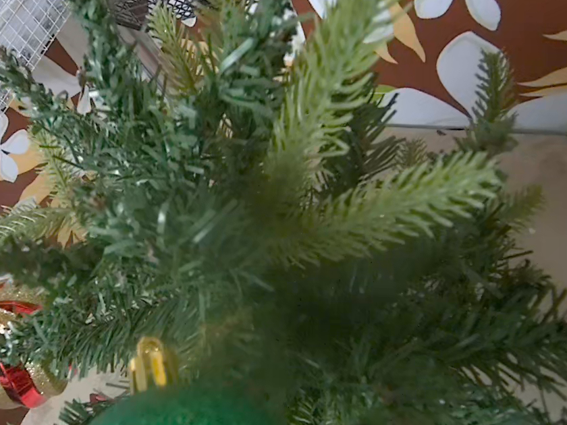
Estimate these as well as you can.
Between the surface at [23, 192] and the surface at [447, 300], what's closest to the camera? Use a full sentence.
Of the surface at [23, 192] and the surface at [447, 300], the one in front from the camera's view is the surface at [447, 300].
Between the surface at [85, 150] and the surface at [323, 69], what's closest to the camera? Use a full sentence.
Of the surface at [85, 150] and the surface at [323, 69], the one in front from the camera's view is the surface at [323, 69].
Between the surface at [352, 94] and the surface at [397, 319], what's closest to the camera? Use a full sentence.
Of the surface at [352, 94] and the surface at [397, 319], the one in front from the camera's view is the surface at [352, 94].
Are the camera and the surface at [363, 56] separated by more than 5 cm?
Yes.
Using depth, how far is the surface at [447, 300] from the surface at [85, 150]? Roughly is fine. Use a full sentence.
The actual distance between the surface at [447, 300] and the surface at [85, 150] is close to 15 cm.
